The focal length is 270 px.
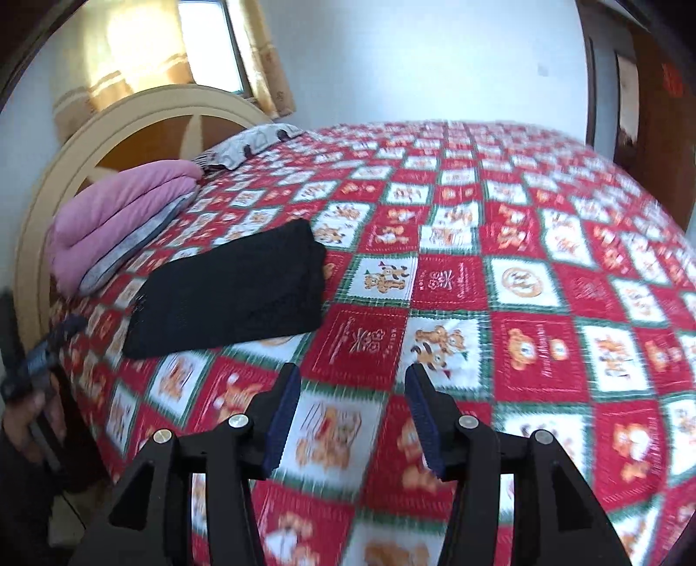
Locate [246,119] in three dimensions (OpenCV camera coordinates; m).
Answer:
(-0.625, -1.090, 1.280)

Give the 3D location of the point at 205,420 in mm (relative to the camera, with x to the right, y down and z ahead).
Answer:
(-141, 119, 217)

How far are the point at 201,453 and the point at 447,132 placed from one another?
3.665 ft

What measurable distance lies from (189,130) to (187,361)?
50.25 inches

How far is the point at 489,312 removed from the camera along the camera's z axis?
0.811 ft

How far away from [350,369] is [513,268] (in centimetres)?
22.5

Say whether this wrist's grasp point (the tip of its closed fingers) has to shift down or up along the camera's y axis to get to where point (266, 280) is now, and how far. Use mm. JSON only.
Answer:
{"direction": "up", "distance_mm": 57}

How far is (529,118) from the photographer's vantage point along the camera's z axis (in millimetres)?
1397

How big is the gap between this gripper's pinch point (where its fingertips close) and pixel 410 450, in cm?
10.2

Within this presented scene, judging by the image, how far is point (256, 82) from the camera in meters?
1.267

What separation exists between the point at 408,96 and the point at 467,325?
7.092 ft

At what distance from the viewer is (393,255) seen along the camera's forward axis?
1.143ft

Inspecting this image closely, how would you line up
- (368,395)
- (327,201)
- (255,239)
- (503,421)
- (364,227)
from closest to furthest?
(503,421)
(368,395)
(255,239)
(364,227)
(327,201)

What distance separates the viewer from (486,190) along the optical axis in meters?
0.429

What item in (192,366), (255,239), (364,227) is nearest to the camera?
(192,366)

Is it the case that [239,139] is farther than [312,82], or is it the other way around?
[312,82]

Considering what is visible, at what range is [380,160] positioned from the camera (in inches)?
25.10

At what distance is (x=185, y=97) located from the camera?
83.8 centimetres

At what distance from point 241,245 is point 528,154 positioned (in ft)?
2.667

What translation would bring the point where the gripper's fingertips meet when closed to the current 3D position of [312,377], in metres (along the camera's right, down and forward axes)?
(-0.035, 0.035, 0.108)

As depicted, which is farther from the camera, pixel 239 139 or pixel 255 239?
pixel 239 139

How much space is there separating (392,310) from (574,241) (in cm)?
31.2

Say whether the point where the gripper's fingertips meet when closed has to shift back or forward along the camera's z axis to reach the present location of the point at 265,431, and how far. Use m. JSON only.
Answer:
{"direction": "back", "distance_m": 0.057}

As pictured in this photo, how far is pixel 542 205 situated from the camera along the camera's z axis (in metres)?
0.367

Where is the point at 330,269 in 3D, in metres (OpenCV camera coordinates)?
(-0.025, -0.037, 0.341)

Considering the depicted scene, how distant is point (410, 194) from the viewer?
47.5 cm

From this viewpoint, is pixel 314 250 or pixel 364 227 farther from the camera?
pixel 364 227
